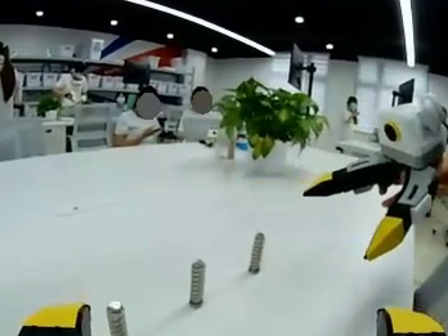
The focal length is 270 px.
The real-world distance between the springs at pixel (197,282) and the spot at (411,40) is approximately four hundred fifty-one centimetres.
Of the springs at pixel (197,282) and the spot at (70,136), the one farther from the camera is the spot at (70,136).
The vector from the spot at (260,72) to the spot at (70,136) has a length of four hundred forty centimetres.
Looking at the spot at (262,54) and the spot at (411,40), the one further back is the spot at (262,54).
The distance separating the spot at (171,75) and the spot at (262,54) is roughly two hundred fifteen centimetres.
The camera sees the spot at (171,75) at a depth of six hundred fourteen centimetres.
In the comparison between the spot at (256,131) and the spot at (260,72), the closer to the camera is the spot at (256,131).
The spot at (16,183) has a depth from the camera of fifty-nine centimetres.
